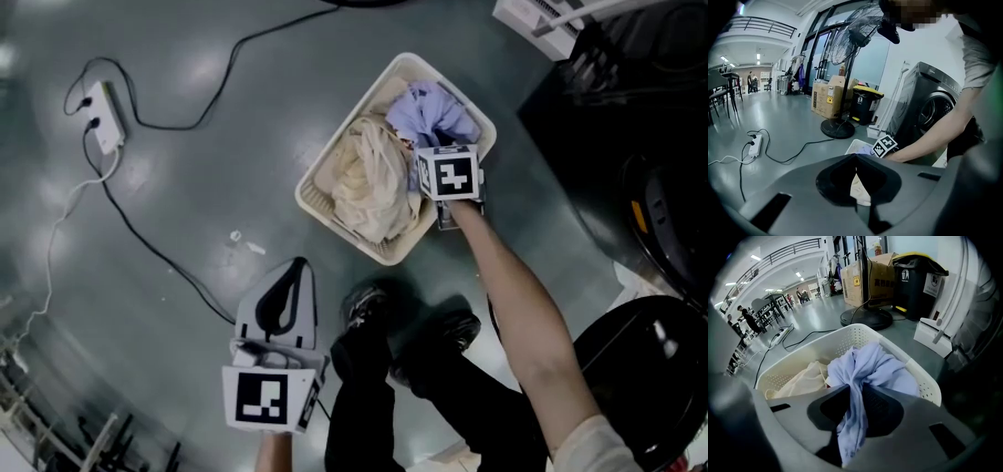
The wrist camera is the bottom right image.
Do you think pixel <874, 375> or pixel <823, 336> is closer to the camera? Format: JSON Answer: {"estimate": "pixel <874, 375>"}
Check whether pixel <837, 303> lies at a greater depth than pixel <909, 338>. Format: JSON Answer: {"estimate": true}
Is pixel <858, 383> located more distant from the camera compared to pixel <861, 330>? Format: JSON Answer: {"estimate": false}
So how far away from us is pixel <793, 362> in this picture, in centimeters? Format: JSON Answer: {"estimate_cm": 14.2}
